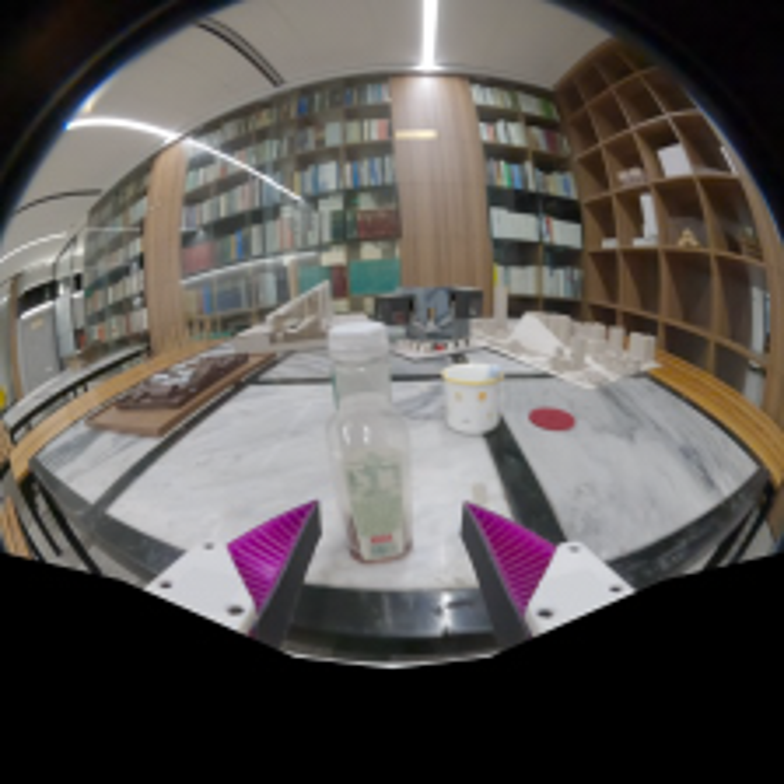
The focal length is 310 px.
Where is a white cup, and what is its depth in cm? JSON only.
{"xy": [470, 397], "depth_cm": 43.8}
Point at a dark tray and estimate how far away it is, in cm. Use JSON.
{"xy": [183, 386], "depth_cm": 62.4}
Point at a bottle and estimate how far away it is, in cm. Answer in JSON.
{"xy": [365, 435], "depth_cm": 20.4}
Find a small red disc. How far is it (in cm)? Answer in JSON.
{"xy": [551, 418], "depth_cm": 49.2}
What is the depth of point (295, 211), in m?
2.26
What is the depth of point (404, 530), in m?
0.24
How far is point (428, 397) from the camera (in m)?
0.62
